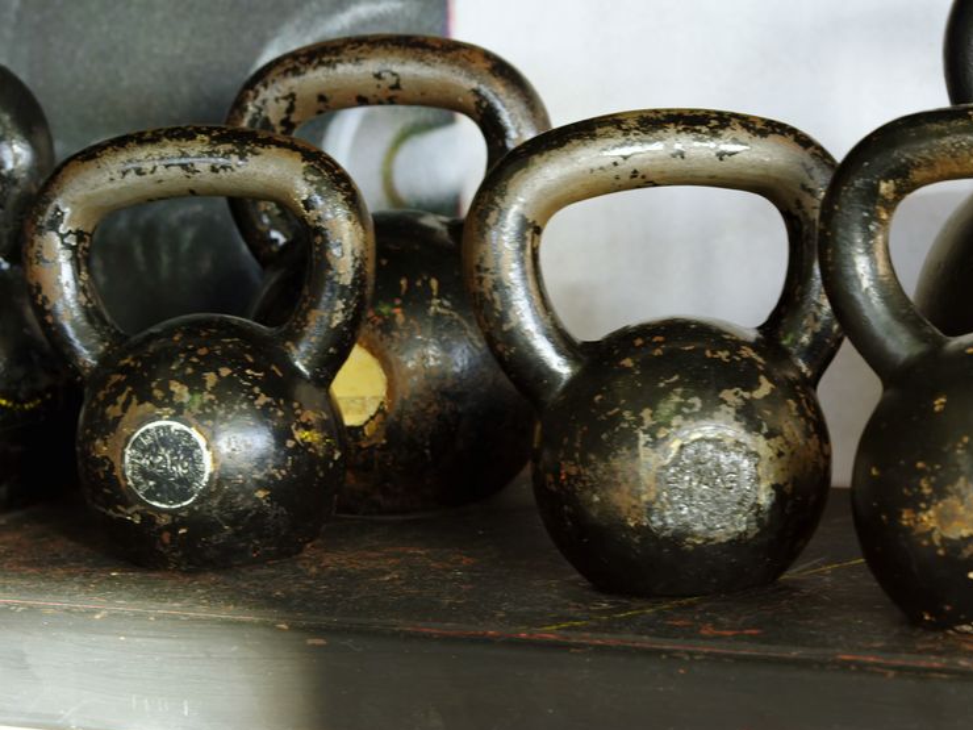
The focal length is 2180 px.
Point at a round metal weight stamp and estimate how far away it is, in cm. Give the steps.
Pixel: (166, 463)
Endpoints: (134, 434), (200, 489)
Size in pixels = √((200 − 134)² + (489 − 434)²) = 86 px
Actual size ≈ 4.3 cm
Distance = focal length × actual size / size in pixels = 2180 × 4.3 / 86 = 109.0 cm
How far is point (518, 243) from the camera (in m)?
1.053
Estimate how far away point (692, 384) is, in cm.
101.3
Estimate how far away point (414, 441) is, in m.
1.219
